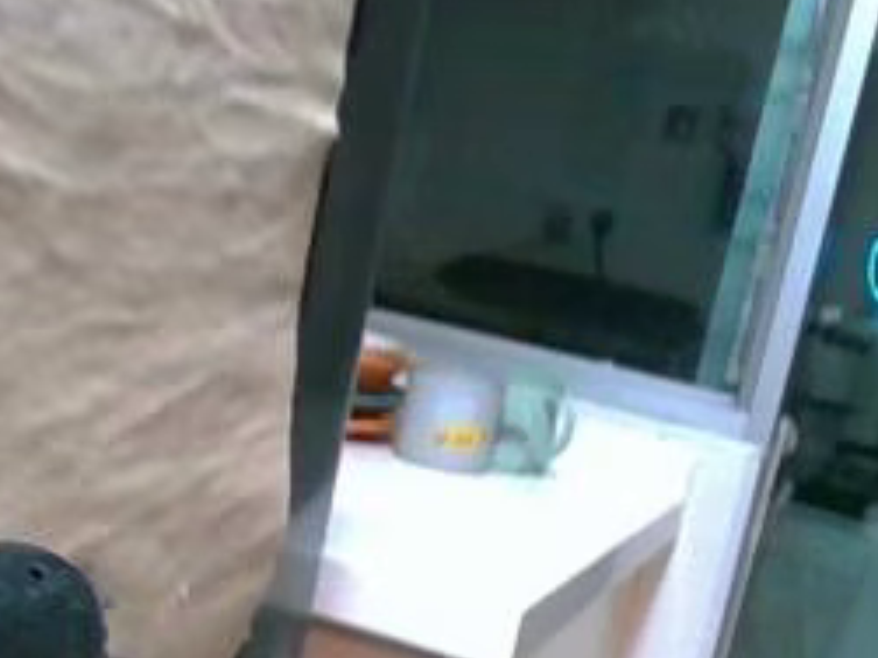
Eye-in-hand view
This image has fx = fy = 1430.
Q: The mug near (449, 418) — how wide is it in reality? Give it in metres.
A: 0.077 m.
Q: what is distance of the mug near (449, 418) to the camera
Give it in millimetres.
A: 1013 mm.
